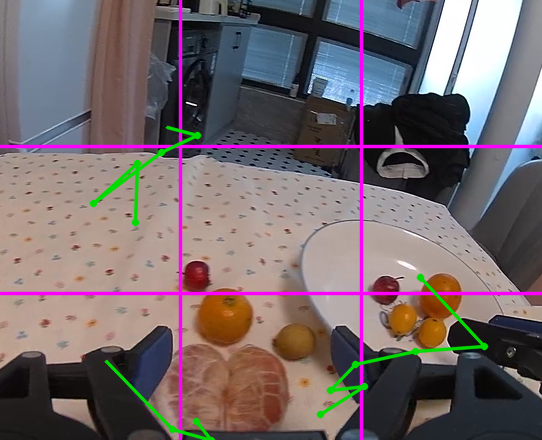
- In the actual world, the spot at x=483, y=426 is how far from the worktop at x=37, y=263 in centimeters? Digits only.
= 32.1
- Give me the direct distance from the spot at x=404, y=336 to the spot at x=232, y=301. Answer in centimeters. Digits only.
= 15.6
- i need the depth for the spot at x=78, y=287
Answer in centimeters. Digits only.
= 25.7
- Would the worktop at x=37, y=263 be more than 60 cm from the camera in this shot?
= No.
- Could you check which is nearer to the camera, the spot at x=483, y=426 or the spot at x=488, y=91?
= spot at x=483, y=426
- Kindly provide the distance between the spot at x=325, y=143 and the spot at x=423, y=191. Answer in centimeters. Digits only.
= 137.6
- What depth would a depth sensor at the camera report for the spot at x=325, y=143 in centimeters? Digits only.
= 249.4
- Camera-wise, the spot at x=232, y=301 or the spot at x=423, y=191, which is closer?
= spot at x=232, y=301
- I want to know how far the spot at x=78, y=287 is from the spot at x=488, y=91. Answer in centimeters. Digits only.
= 149.9
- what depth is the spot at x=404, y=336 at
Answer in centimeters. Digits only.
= 28.8
